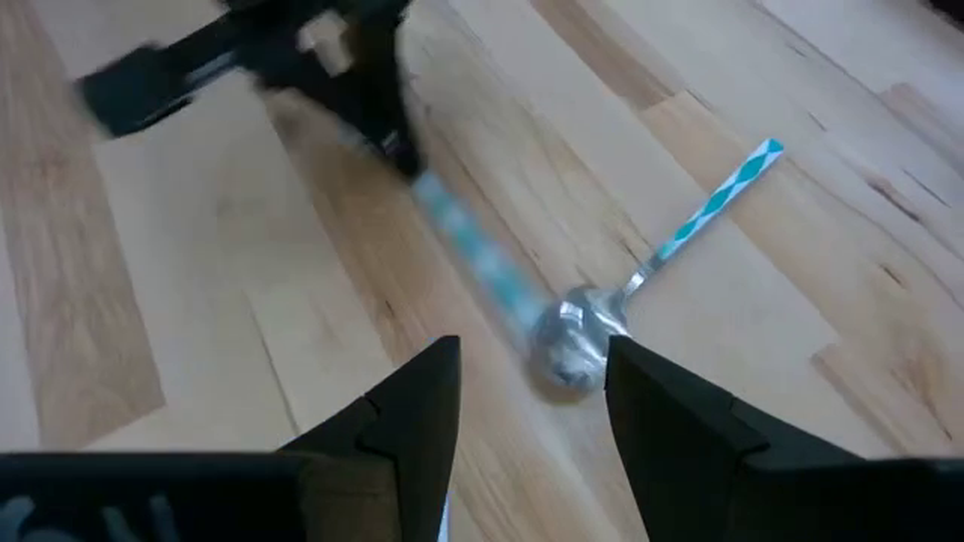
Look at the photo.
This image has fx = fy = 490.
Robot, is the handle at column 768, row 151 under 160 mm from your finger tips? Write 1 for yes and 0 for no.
0
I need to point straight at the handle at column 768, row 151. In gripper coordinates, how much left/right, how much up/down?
128 mm right; 27 mm up
